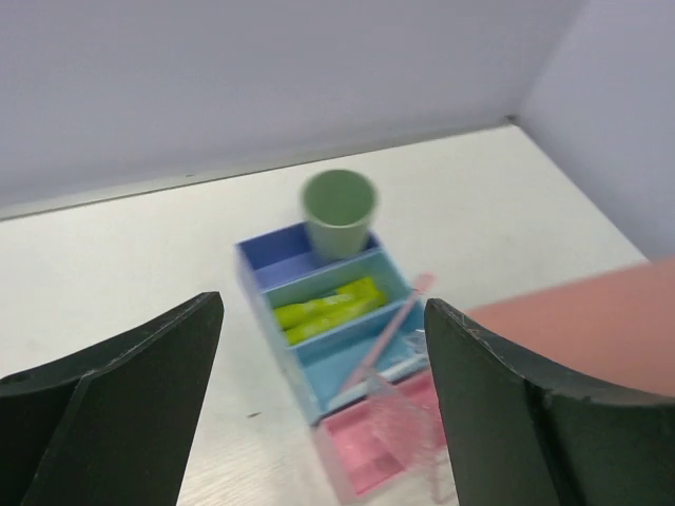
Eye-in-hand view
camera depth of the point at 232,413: 0.453 m.
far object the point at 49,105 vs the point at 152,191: The point at 152,191.
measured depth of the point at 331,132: 0.732 m.
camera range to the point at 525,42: 0.746 m.
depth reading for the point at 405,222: 0.662 m.
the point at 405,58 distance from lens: 0.661 m.
